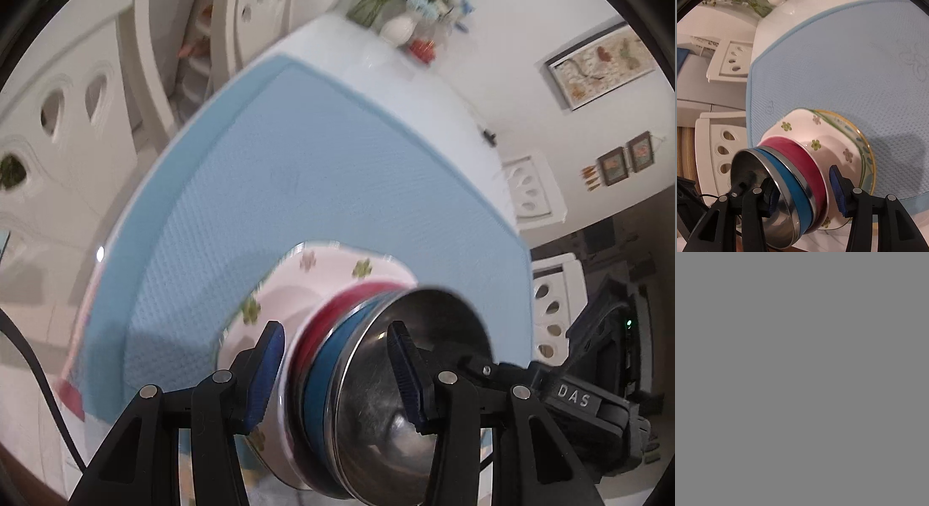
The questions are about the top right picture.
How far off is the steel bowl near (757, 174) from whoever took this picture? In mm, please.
128

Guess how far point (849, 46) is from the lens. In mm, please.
174

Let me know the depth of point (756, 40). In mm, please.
426

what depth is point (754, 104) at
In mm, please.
314

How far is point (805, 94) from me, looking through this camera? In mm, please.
217

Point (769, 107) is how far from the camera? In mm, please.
274

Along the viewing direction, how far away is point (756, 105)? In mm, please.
310

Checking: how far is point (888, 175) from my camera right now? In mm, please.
123

